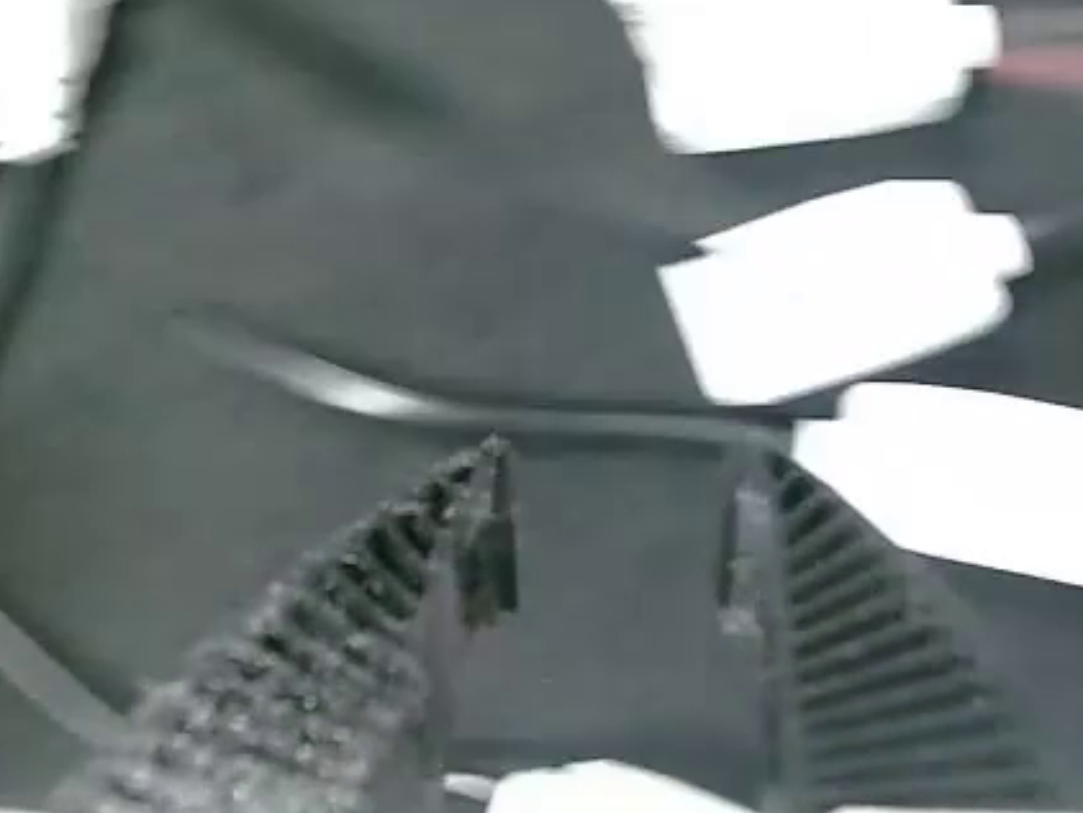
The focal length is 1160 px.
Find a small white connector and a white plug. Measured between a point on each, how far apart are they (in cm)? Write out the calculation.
Small white connector: pixel (804, 50), depth ≈ 21.0 cm
White plug: pixel (1066, 496), depth ≈ 20.0 cm
Difference in the image plane ≈ 9.0 cm
Depth difference = 21.0 - 20.0 = 1.0 cm
Distance = sqrt(difference in the image plane^2 + depth difference^2) = sqrt(9.0^2 + 1.0^2) = 9.1 cm
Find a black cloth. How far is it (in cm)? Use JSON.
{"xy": [370, 137], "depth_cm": 23.6}
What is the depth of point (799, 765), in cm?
8.6
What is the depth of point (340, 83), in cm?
23.8
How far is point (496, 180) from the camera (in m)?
0.232
